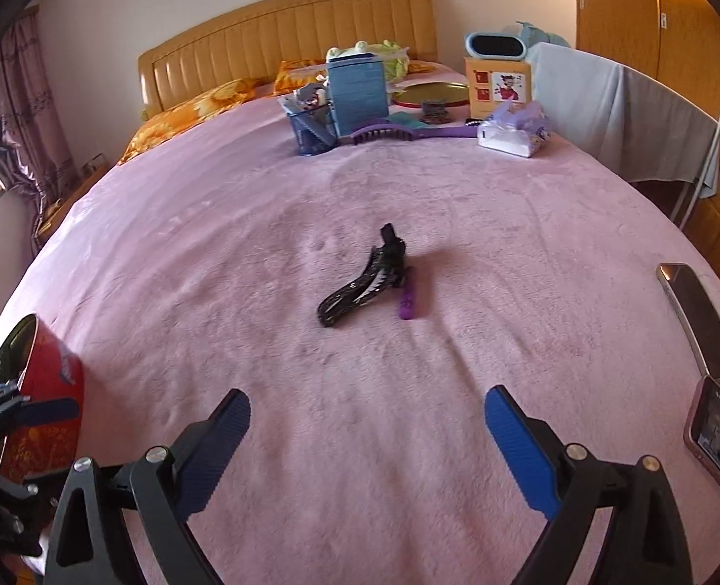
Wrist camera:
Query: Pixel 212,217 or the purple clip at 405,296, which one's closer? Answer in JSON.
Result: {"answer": "purple clip at 405,296"}
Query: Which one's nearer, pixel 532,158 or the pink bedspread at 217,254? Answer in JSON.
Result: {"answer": "pink bedspread at 217,254"}
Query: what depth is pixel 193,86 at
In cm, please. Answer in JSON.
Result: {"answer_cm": 127.8}
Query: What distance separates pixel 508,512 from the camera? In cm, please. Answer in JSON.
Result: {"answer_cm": 12.4}
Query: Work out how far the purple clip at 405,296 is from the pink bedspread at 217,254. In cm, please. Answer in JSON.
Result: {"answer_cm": 23.0}
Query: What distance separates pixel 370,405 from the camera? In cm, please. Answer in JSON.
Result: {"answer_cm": 19.6}
